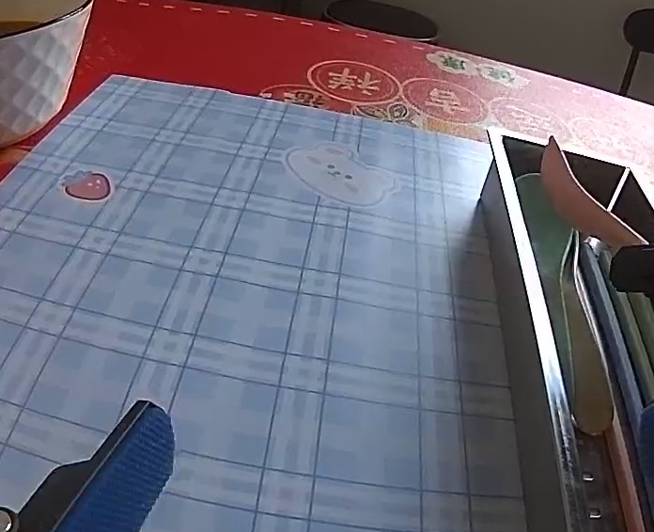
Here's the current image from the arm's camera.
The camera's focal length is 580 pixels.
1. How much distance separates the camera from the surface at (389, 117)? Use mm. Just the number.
391
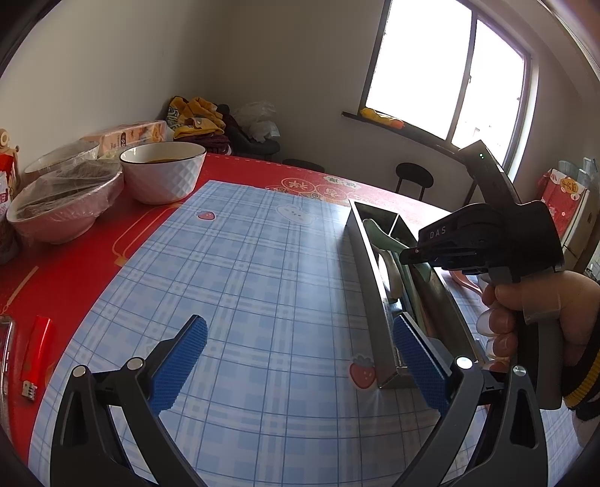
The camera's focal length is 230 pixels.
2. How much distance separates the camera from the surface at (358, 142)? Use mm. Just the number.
1179
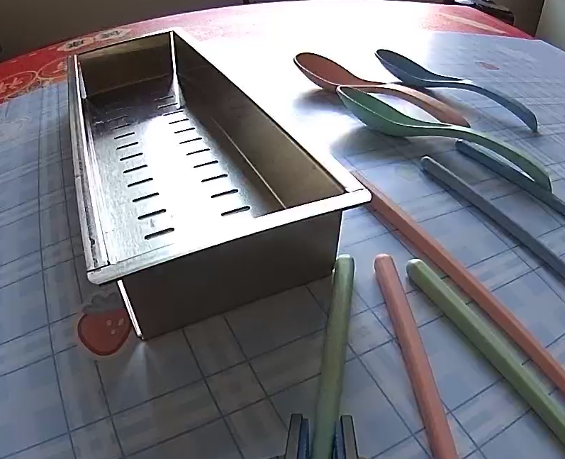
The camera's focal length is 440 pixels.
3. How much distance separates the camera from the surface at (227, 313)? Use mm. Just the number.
160
